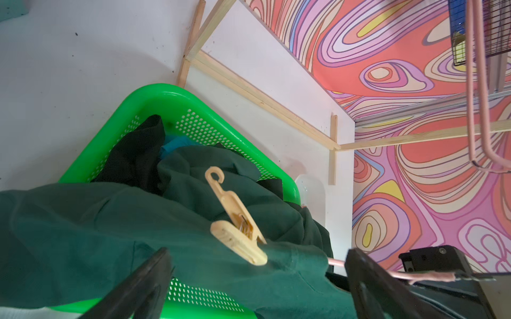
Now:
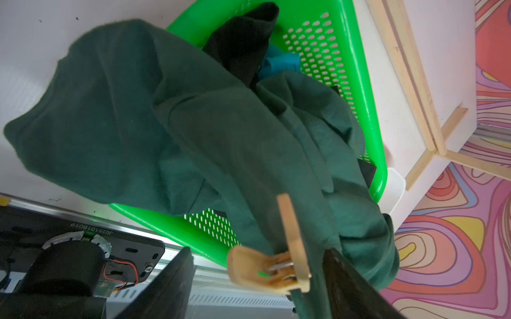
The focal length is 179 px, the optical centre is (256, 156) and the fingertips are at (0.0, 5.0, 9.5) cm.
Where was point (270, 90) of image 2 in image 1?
[167, 165]
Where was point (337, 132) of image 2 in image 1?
[227, 170]
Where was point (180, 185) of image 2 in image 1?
[116, 264]
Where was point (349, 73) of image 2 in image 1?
[223, 133]
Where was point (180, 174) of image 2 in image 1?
[115, 259]
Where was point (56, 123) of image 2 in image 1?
out of view
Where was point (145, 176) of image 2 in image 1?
[69, 273]
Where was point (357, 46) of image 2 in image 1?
[218, 118]
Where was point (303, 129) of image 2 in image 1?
[196, 180]
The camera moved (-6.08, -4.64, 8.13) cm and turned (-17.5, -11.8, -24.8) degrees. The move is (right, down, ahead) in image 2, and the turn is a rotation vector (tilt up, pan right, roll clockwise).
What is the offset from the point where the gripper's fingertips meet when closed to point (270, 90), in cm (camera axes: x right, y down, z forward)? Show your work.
Match in image 1: (167, 165)
Lens distortion: small
Without the rotation = (167, 165) rotated by (17.5, 11.8, 24.8) degrees = (221, 82)
Shift in x = 221 - 270 = -49 px
Pixels from centre = 221 - 256 = -35 px
Depth = (focal length * move right - pixels from centre * move ahead) / shift = (179 * (-6.08) - (-35) * 8.13) / (-49) = (-1088.32 - (-284.55)) / (-49) = -803.77 / (-49) = 16.4 cm
Right of the camera ≈ 1.3 cm
Down from the camera ≈ -5.7 cm
From the fingertips = (right, down, depth) - fingertips = (1.3, -5.7, 16.4) - (0.0, 5.0, 9.5) = (1.3, -10.7, 6.9) cm
Between the fingers? no
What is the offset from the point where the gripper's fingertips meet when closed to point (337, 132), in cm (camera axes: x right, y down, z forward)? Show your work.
Match in image 1: (227, 170)
Lens distortion: small
Without the rotation = (227, 170) rotated by (17.5, 11.8, 24.8) degrees = (272, 110)
Shift in x = 272 - 337 = -65 px
Pixels from centre = 272 - 256 = 16 px
Depth = (focal length * move right - pixels from centre * move ahead) / shift = (179 * (-6.08) - 16 * 8.13) / (-65) = (-1088.32 - 130.08) / (-65) = -1218.4 / (-65) = 18.7 cm
Right of the camera = (x - centre x) * depth / focal length = (337 - 256) * 18.7 / 179 = 8.5 cm
Down from the camera = (y - centre y) * depth / focal length = (132 - 156) * 18.7 / 179 = -2.5 cm
From the fingertips = (right, down, depth) - fingertips = (8.5, -2.5, 18.7) - (0.0, 5.0, 9.5) = (8.5, -7.5, 9.2) cm
Between the fingers? no
